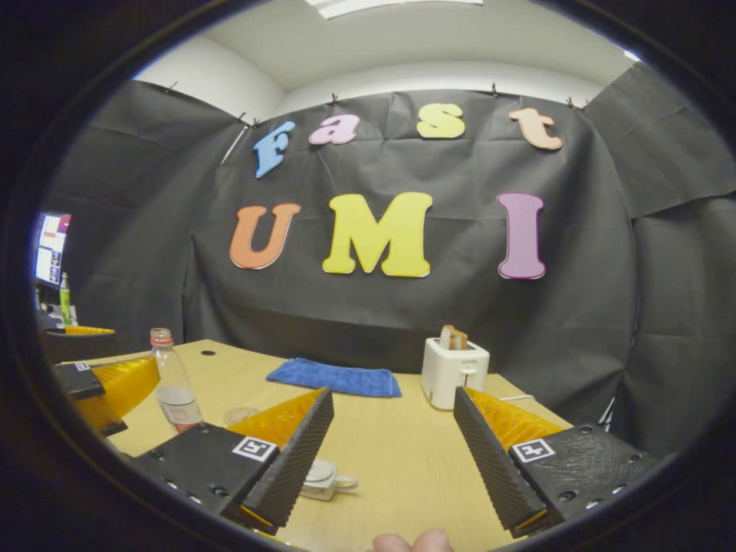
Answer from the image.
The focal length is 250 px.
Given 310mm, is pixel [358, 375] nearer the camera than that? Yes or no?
no
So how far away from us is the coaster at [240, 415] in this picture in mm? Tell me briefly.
The camera depth at the coaster at [240, 415] is 368mm.
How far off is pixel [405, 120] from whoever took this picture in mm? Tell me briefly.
Pixel [405, 120] sits 837mm from the camera.
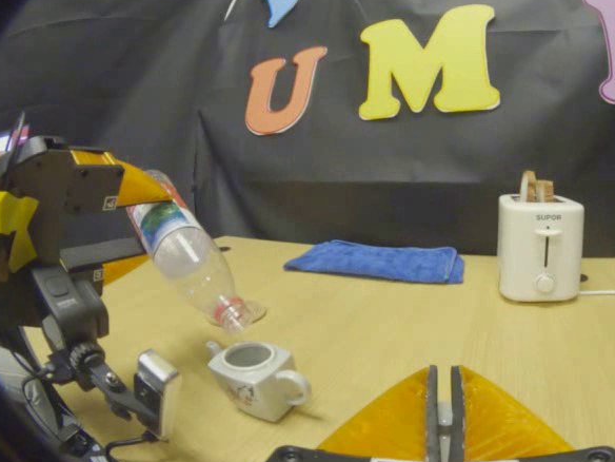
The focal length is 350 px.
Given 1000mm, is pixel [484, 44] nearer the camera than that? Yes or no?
yes
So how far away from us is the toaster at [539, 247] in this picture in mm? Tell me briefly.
The camera depth at the toaster at [539, 247] is 371mm.
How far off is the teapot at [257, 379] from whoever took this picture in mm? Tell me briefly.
The teapot at [257, 379] sits 230mm from the camera.
